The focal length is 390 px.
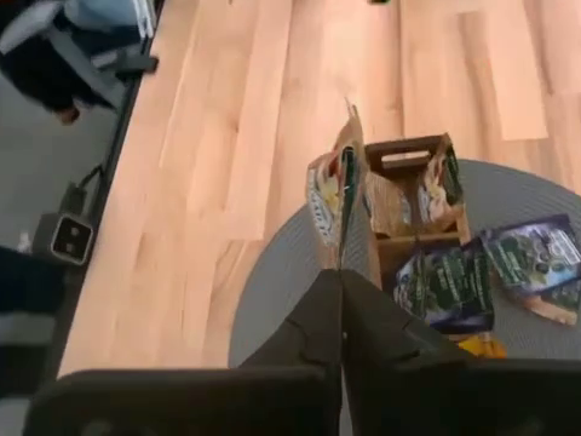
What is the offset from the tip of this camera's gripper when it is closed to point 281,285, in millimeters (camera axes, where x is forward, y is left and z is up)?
(257, 21, -44)

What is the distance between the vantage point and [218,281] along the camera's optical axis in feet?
1.258

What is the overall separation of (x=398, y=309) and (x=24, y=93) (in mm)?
1650

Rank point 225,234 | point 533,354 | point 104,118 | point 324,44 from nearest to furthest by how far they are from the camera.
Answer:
point 533,354 → point 225,234 → point 324,44 → point 104,118

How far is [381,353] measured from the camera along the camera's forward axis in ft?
0.215

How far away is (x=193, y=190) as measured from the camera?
43.3 centimetres

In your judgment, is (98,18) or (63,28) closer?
(98,18)

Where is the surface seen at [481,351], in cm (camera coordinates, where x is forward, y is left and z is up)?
(25.5, -12.7, -8.9)

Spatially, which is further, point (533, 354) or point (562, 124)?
point (562, 124)

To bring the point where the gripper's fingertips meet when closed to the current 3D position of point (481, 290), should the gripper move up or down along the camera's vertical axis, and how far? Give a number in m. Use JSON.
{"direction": "down", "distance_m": 0.031}

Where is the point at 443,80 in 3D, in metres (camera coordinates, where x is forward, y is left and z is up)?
(0.416, -0.165, 0.148)

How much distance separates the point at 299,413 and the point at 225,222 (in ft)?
1.242

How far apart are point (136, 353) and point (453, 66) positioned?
0.440 meters

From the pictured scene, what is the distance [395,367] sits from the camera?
60 mm

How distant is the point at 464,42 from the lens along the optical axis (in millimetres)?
429

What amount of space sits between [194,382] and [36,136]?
202.0cm

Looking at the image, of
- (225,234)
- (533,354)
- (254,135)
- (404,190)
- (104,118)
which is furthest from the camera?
(104,118)

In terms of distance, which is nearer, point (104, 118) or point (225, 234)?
point (225, 234)

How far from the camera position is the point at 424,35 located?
1.464ft

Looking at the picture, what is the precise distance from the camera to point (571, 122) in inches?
14.38

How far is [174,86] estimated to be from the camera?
0.504 meters

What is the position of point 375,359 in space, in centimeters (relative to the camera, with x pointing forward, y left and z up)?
(6.8, -1.5, -2.5)

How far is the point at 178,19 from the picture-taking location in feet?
1.819

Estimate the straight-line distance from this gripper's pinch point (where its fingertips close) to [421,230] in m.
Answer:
0.228

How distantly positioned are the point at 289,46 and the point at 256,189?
19.9cm

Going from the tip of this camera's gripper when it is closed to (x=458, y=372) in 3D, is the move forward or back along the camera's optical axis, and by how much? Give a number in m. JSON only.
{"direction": "back", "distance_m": 0.067}

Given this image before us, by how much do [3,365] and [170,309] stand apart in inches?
47.99
